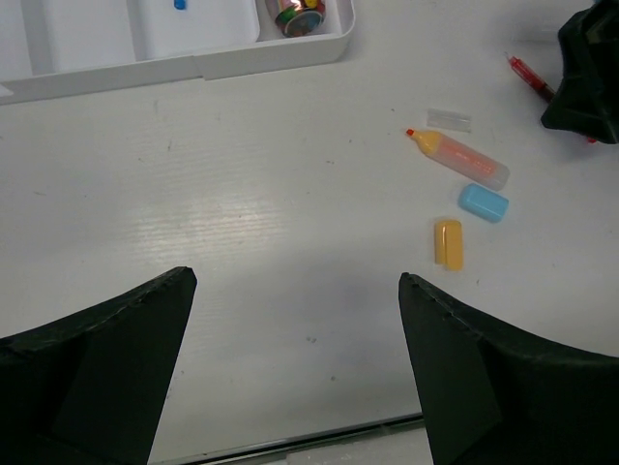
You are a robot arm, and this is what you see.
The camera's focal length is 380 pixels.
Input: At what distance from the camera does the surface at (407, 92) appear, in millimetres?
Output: 354 mm
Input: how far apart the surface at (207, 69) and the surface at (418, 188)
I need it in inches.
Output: 8.4 in
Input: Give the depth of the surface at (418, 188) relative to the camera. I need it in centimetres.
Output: 35.2 cm
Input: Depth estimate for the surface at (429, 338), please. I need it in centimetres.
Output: 11.0 cm
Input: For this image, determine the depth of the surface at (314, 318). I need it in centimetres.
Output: 34.0 cm
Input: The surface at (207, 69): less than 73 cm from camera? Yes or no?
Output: yes
